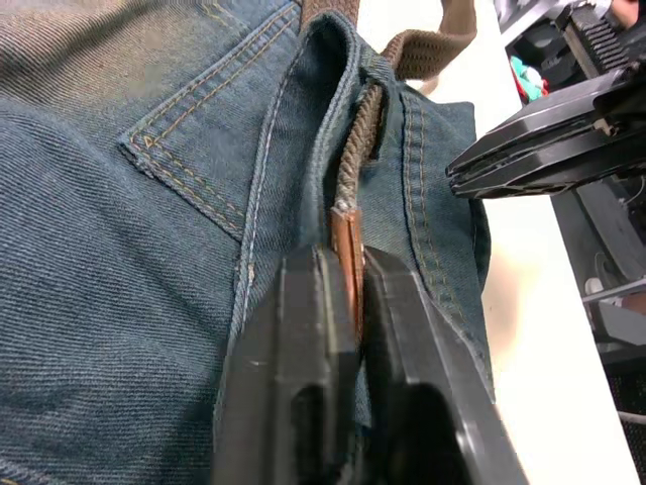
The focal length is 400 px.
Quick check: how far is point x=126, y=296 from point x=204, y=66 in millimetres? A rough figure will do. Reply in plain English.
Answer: Point x=204, y=66 lies at a distance from point x=126, y=296 of about 94 mm.
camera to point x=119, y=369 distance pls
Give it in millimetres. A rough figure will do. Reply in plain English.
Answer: The distance from the camera to point x=119, y=369 is 86 mm.
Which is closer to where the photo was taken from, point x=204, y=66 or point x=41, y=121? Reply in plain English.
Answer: Checking point x=204, y=66 against point x=41, y=121, the one with less depth is point x=41, y=121.
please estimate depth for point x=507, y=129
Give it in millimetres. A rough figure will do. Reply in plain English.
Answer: The depth of point x=507, y=129 is 149 mm.
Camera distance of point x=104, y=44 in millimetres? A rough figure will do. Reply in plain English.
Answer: Point x=104, y=44 is at a depth of 124 mm.
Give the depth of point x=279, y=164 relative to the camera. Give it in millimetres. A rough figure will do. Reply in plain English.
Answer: From the viewpoint of this photo, point x=279, y=164 is 136 mm away.
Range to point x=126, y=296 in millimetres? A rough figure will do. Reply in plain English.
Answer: The camera is separated from point x=126, y=296 by 94 mm.
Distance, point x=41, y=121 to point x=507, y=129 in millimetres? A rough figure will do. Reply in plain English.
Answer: A string stretched from point x=41, y=121 to point x=507, y=129 would measure 147 mm.
